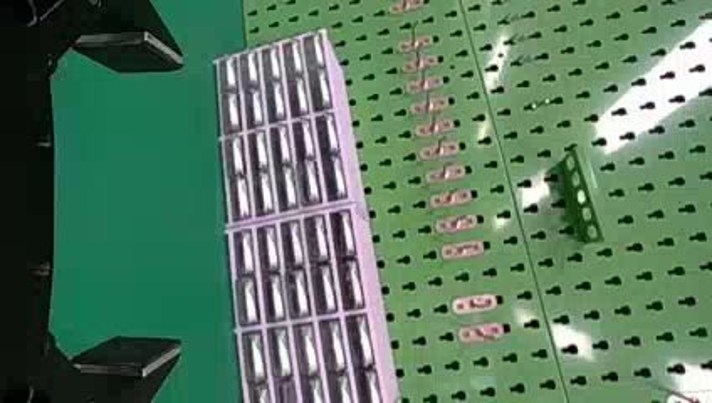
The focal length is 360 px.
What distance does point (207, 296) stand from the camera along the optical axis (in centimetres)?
52.4

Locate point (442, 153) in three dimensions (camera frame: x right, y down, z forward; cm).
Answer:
(16.8, -10.1, 72.2)

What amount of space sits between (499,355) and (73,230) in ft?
2.10

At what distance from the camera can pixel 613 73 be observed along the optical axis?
0.69 m

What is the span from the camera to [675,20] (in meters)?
0.69

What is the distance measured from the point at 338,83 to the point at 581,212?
49.4 cm

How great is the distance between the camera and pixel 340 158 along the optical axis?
59.6 cm

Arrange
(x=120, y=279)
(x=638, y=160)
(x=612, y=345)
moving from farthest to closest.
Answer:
(x=638, y=160), (x=612, y=345), (x=120, y=279)

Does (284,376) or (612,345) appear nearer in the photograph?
(284,376)

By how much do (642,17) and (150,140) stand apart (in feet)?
2.96

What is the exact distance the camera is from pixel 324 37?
0.65 metres

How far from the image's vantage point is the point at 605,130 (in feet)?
2.20

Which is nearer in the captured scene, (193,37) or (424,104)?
(193,37)

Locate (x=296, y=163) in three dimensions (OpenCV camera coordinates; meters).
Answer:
(-0.103, -0.069, 0.610)

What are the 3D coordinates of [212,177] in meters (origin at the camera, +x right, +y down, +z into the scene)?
(-0.244, -0.046, 0.607)

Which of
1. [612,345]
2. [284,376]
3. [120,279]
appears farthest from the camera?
[612,345]

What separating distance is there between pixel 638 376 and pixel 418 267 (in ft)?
1.29

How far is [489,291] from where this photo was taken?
65.6 cm

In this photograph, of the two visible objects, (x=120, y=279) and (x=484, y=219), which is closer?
(x=120, y=279)

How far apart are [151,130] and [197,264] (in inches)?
7.64

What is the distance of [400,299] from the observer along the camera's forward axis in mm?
682

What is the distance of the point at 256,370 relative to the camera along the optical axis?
55.4cm

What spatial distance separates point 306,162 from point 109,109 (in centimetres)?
27.8
